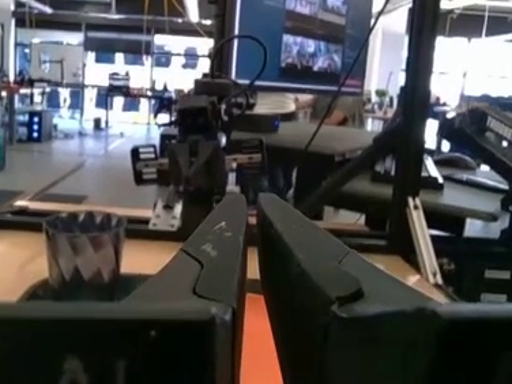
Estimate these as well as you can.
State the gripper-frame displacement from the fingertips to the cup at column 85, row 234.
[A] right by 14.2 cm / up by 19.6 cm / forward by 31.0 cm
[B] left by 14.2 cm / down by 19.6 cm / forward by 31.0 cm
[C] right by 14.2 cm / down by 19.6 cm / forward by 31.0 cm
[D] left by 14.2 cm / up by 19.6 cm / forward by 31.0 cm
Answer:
B
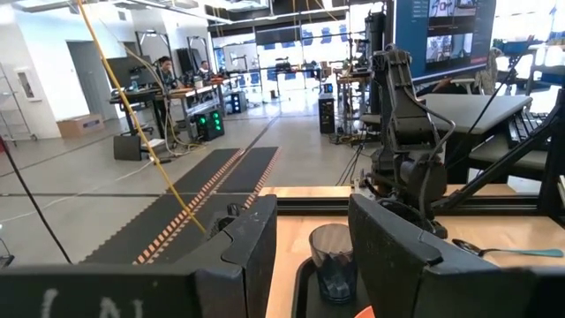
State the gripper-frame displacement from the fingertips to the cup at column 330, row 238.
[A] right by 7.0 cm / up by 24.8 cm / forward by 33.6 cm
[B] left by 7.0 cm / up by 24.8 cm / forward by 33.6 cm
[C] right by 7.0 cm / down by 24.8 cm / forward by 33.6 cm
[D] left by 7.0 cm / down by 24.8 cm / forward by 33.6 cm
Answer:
C
